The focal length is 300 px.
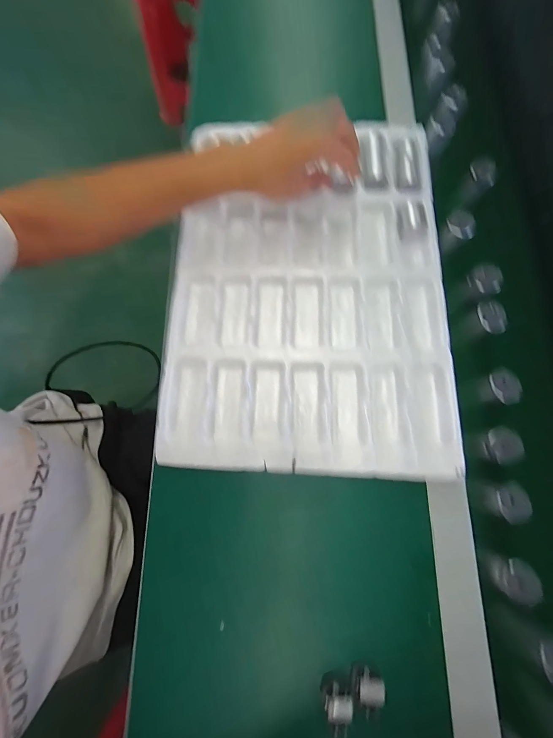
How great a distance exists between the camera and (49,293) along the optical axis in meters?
1.268

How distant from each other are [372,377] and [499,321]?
156mm

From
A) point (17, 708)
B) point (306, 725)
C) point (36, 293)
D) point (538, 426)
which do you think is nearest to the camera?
point (17, 708)

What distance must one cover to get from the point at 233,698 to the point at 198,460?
0.278 m

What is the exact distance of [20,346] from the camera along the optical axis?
4.202 feet

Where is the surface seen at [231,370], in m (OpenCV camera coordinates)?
(-0.052, 0.001, 0.344)

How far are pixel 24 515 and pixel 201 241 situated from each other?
346 mm

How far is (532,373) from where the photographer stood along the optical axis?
2.715 ft

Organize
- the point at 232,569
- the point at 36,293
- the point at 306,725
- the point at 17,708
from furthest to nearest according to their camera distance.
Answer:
the point at 36,293, the point at 232,569, the point at 306,725, the point at 17,708

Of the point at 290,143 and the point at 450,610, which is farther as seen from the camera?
the point at 450,610

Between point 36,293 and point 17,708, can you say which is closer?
point 17,708

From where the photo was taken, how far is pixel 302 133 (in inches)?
11.40

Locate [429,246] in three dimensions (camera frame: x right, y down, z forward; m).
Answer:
(0.190, -0.152, 0.365)

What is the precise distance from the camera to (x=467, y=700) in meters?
0.284

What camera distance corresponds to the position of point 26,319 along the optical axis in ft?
4.163

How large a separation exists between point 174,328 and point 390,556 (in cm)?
39.2

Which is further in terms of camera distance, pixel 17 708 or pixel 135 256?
pixel 135 256

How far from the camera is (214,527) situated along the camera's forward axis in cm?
46.0

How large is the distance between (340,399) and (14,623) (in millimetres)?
360

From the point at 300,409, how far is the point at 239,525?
256 mm

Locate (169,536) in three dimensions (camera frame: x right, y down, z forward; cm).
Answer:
(-16.2, 25.3, 44.6)

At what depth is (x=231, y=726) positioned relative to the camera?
0.315m

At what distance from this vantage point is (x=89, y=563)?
32.1cm
